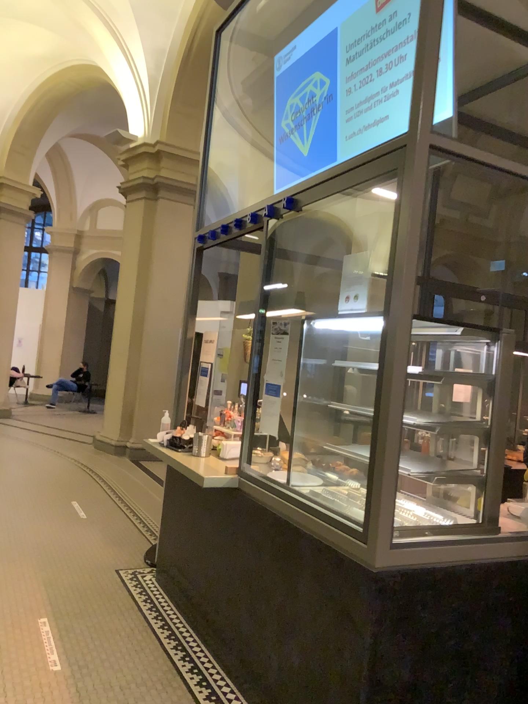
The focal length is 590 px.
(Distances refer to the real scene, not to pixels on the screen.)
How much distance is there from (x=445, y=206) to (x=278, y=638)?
226cm

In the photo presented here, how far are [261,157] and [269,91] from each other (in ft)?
1.60

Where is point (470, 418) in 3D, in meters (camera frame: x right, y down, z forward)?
(0.96, 0.34, 2.71)

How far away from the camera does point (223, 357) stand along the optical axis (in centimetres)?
423

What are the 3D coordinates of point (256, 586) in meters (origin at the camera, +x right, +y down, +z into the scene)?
(-0.04, 1.17, 2.85)

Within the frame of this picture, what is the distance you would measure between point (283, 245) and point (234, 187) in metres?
0.95

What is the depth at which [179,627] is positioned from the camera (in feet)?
11.4

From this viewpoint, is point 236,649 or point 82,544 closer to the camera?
point 236,649

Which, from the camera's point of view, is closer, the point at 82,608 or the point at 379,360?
the point at 379,360

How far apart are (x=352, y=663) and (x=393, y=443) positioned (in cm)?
81

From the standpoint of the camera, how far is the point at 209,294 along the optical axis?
4309 mm

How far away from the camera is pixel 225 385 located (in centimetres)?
416

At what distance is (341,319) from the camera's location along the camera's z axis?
2.66 meters

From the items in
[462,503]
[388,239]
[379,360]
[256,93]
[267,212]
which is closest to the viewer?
[379,360]

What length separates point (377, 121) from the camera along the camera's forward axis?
125 inches

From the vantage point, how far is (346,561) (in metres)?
2.19

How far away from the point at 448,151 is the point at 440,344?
1028 millimetres

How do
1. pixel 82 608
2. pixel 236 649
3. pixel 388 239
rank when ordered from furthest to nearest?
pixel 82 608
pixel 236 649
pixel 388 239

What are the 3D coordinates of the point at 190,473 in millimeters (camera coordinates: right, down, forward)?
(-422, 742, 3383)

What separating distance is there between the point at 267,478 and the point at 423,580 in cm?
115

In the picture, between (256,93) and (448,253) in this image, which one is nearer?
(448,253)

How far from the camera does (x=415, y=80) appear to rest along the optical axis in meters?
2.17

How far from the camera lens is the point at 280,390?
301 cm
